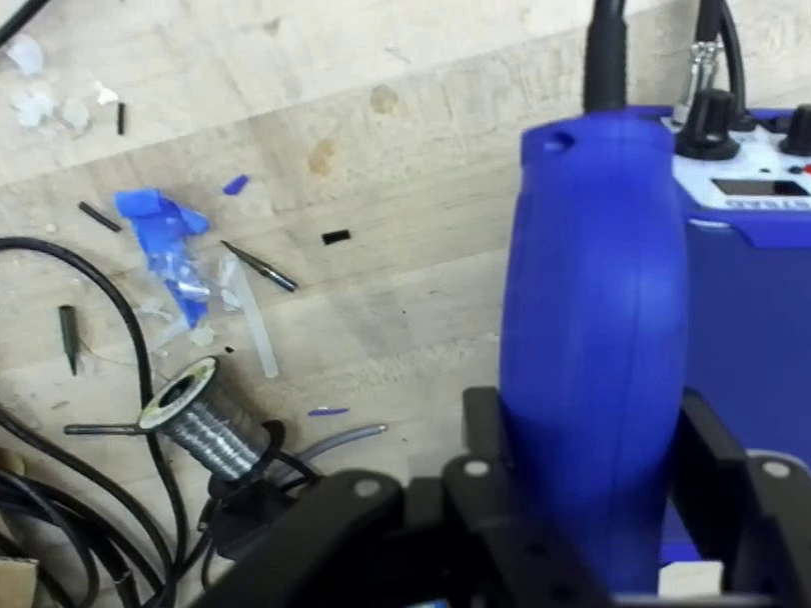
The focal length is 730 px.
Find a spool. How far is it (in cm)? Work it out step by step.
Pixel: (194, 413)
Edges: (168, 383), (258, 473)
Span in the image = sqrt((258 - 168)^2 + (473 - 383)^2) = 127 px
Actual span ≈ 6.8 cm
Distance = focal length * actual span / span in the image = 730 * 6.8 / 127 = 39.1 cm
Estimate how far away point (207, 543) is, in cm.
46.5
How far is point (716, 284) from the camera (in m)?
0.236
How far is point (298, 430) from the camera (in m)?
0.432
